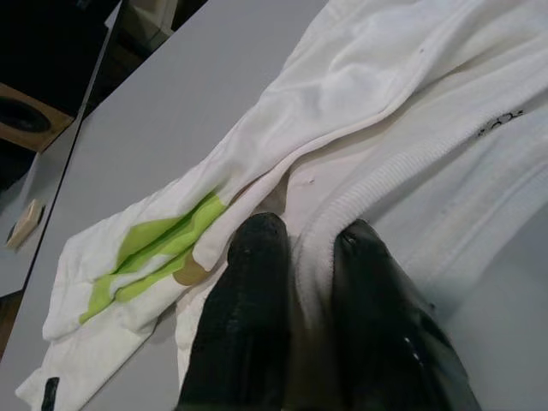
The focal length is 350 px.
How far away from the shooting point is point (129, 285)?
0.910 ft

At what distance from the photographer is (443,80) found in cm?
14.7

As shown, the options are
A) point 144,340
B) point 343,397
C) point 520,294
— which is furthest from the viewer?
point 144,340

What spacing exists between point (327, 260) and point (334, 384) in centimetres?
2.5

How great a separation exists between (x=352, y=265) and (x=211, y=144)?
258 mm

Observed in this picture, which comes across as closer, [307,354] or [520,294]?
[307,354]

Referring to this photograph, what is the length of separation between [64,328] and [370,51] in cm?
39.9

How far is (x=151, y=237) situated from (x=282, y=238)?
0.198 metres

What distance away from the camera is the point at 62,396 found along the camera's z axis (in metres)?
0.337

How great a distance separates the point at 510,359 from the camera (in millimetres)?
117

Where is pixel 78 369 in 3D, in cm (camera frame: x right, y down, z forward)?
(-19.0, 15.3, 33.3)

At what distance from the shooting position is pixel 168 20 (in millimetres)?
912

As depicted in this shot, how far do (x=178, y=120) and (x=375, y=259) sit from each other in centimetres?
34.7

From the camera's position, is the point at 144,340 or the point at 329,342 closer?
the point at 329,342

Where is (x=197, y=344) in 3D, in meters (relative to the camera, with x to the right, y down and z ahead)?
(-0.014, 0.024, 0.061)

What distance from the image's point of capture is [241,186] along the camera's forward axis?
0.197 meters

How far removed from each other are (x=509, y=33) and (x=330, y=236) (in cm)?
12.0

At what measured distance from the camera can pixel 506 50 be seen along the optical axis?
13.2cm

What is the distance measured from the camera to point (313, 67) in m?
0.196

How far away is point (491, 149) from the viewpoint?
0.099 meters

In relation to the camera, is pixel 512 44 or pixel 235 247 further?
pixel 512 44

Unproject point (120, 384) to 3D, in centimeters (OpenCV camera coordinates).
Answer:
(-12.7, 14.3, 28.2)

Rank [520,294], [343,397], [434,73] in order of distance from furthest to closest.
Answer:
[434,73]
[520,294]
[343,397]
